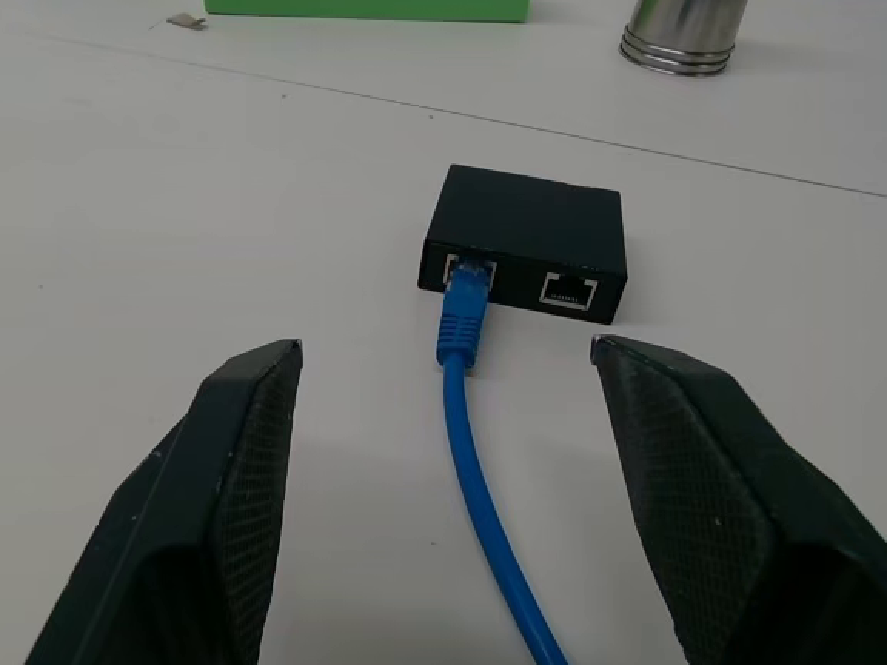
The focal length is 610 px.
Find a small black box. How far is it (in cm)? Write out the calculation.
Position in the image: (545, 237)
Edge pixels: (432, 224), (624, 260)
Apparent size = sqrt((624 - 432)**2 + (260 - 224)**2) = 195 px
Physical size ~ 5.5 cm
Distance = focal length * physical size / apparent size = 610 * 5.5 / 195 = 17.2 cm
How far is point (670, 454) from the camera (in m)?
0.076
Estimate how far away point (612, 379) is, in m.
0.099
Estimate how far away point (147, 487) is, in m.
0.064
